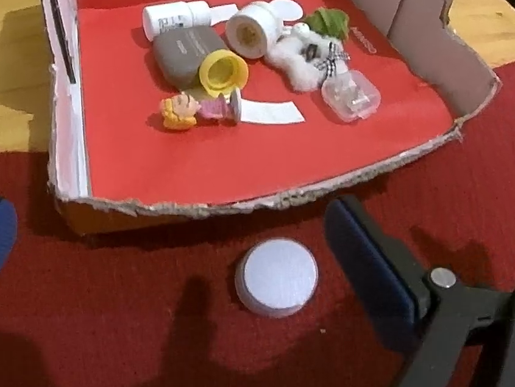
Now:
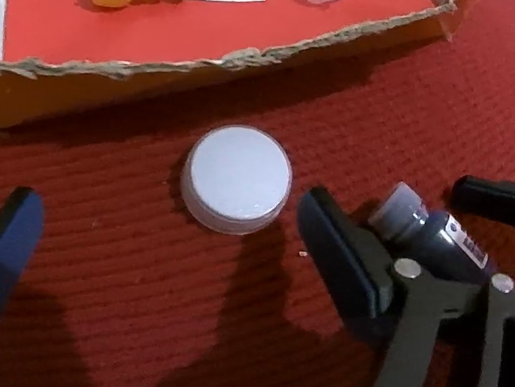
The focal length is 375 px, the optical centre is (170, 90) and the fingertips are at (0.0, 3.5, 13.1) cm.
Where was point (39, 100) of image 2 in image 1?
[131, 223]
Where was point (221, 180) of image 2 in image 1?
[266, 281]
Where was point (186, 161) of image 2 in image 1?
[240, 265]
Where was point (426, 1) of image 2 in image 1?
[443, 112]
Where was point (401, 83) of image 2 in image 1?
[413, 189]
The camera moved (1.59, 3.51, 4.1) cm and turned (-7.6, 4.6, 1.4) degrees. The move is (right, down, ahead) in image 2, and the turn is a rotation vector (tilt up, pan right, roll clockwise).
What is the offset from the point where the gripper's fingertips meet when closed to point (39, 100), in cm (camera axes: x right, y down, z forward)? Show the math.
Match in image 1: (131, 223)
Lens distortion: too large to triangulate
Depth ≈ 12.3 cm
Right of the camera ≈ -4.5 cm
Down from the camera ≈ 0.3 cm
Offset = (right, down, depth) - fingertips = (-4.5, 0.3, 12.3) - (0.0, 3.5, 13.1) = (-4.5, -3.2, -0.8) cm
If I closed now, would that point be between the fingertips? no
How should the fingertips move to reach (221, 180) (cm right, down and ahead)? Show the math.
Match in image 1: (266, 281)
Lens distortion: too large to triangulate
Depth ≈ 12.5 cm
Right of the camera = (x - centre x) · depth / focal length = (221 - 170) · 12.5 / 375 = 1.7 cm
Down from the camera = (y - centre y) · depth / focal length = (180 - 90) · 12.5 / 375 = 3.0 cm
Offset = (right, down, depth) - fingertips = (1.7, 3.0, 12.5) - (0.0, 3.5, 13.1) = (1.7, -0.5, -0.6) cm
If I closed now, would that point be between the fingertips? yes
